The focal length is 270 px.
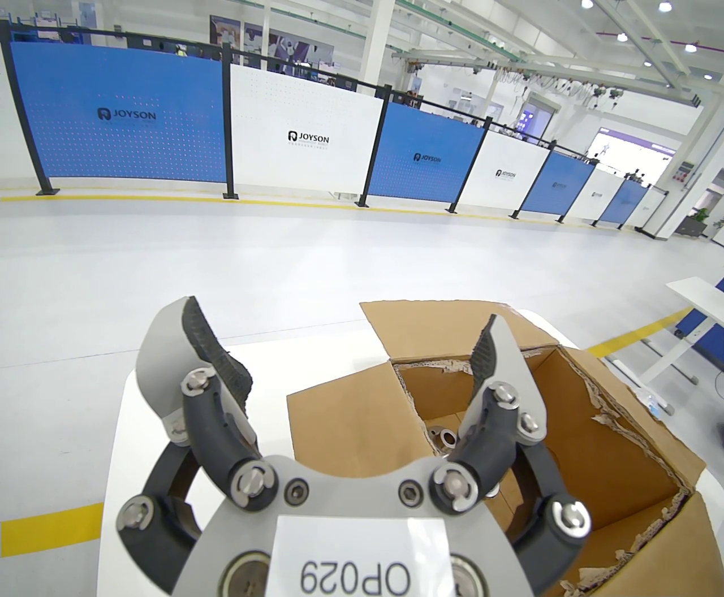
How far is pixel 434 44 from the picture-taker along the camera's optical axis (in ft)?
17.893

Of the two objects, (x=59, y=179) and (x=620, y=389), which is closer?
(x=620, y=389)

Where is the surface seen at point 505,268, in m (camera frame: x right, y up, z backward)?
(1.546, 0.370, -2.682)

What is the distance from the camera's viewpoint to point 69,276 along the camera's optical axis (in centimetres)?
132.3

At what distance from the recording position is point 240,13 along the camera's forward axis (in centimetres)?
390.3

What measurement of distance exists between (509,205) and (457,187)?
43.20 inches

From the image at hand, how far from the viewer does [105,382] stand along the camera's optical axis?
97.9cm

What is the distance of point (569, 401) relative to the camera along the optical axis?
1.278 ft

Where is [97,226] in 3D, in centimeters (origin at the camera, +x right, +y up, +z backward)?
(-169.6, 53.0, -171.2)

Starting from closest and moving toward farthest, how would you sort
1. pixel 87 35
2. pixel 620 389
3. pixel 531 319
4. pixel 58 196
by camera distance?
pixel 620 389, pixel 531 319, pixel 87 35, pixel 58 196

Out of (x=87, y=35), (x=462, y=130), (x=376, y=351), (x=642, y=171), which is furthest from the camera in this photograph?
(x=642, y=171)

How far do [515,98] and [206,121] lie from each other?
6.980 m

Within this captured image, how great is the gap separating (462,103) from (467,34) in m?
1.319

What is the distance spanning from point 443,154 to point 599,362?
3.359 metres

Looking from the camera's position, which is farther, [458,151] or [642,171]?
[642,171]

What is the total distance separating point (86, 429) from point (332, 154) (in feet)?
8.993

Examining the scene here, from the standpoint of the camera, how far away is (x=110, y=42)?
163.1 cm

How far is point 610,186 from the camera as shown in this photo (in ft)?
14.637

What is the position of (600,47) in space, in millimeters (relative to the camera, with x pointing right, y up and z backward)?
(5201, 5389, -4867)

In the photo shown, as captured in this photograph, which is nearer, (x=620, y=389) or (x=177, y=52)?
(x=620, y=389)

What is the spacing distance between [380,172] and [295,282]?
1.978 m

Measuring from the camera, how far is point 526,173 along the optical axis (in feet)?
12.129

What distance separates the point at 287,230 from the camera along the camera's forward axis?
2.258 m
